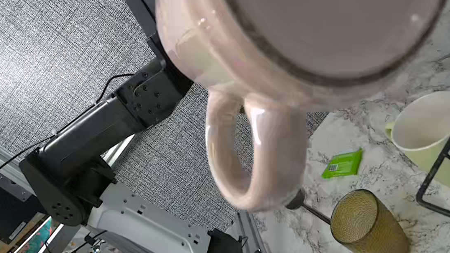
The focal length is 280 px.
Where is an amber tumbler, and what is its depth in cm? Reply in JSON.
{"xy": [366, 228], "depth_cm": 32.7}
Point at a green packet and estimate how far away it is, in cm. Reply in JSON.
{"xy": [344, 164], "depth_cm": 53.9}
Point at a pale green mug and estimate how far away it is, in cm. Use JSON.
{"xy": [421, 129], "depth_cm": 35.9}
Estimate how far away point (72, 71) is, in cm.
70.8
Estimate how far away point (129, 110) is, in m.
0.329
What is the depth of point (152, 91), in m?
0.310
